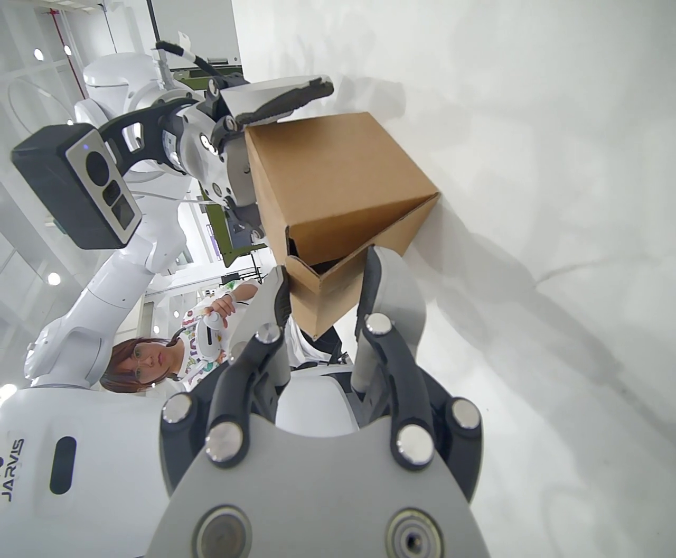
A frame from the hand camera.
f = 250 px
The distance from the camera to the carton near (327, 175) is 0.117 metres.
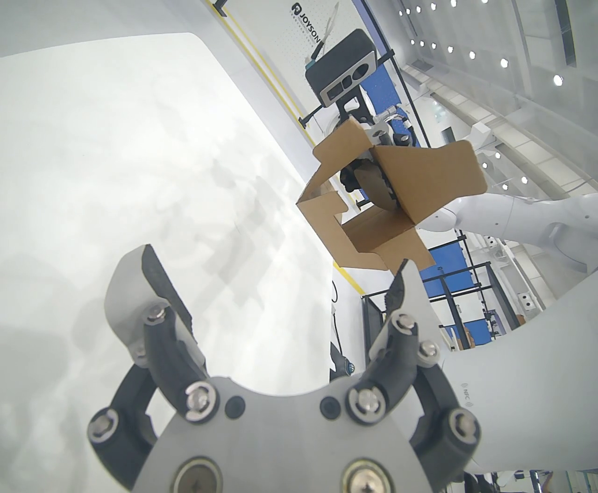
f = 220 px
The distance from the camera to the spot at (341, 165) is 0.174 metres.
